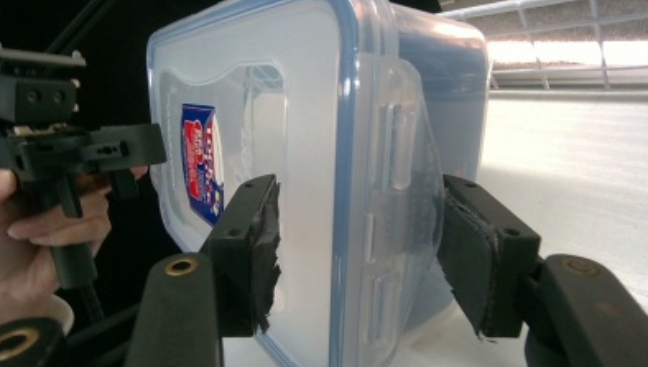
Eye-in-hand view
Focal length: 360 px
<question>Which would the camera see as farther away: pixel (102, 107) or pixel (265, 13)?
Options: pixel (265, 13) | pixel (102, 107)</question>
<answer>pixel (102, 107)</answer>
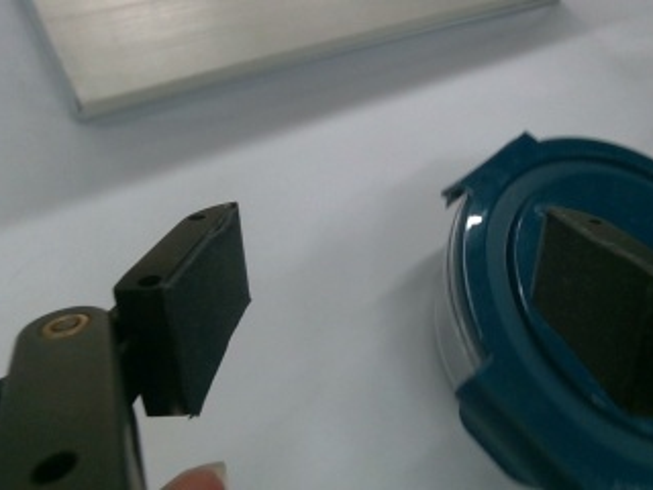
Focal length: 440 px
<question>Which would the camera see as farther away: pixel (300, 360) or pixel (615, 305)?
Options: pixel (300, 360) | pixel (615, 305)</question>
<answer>pixel (300, 360)</answer>
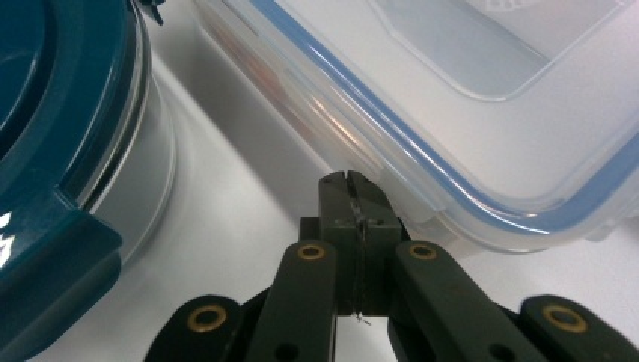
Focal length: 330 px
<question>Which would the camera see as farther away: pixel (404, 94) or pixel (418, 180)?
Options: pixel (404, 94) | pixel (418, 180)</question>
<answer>pixel (404, 94)</answer>
